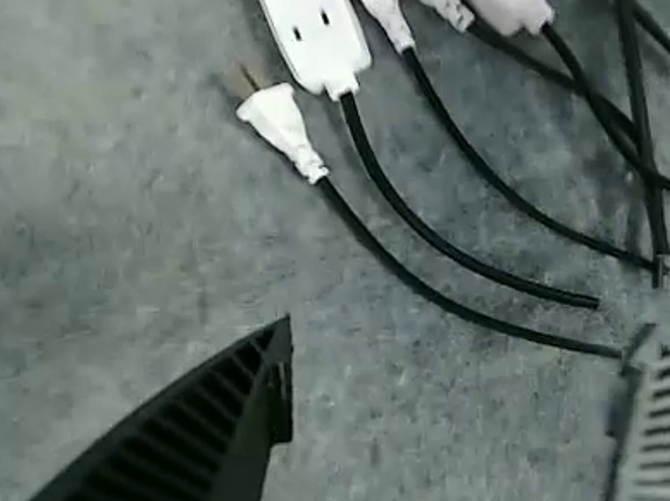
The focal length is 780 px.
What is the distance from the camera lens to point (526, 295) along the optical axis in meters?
0.278

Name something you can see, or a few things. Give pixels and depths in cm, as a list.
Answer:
- end plug (278, 123): 28.7 cm

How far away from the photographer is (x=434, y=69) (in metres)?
0.293

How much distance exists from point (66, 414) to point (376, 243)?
5.50 inches

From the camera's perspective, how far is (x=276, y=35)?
0.947ft

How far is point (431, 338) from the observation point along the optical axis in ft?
0.928

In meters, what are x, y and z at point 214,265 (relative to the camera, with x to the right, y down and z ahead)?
(-0.047, 0.006, 0.302)

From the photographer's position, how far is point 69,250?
1.030 ft

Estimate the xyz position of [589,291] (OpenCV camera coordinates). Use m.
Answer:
(0.090, 0.014, 0.275)

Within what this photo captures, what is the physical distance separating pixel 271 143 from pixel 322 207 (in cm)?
3.3

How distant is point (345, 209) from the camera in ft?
0.954

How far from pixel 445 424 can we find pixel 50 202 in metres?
0.180

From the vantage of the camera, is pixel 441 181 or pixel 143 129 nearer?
pixel 441 181

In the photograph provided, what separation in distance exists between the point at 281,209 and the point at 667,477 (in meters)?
0.221

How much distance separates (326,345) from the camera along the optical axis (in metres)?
0.290

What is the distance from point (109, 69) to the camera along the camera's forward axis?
1.047 ft

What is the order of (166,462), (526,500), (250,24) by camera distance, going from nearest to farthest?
(166,462) < (526,500) < (250,24)

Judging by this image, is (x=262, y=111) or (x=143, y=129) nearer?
(x=262, y=111)
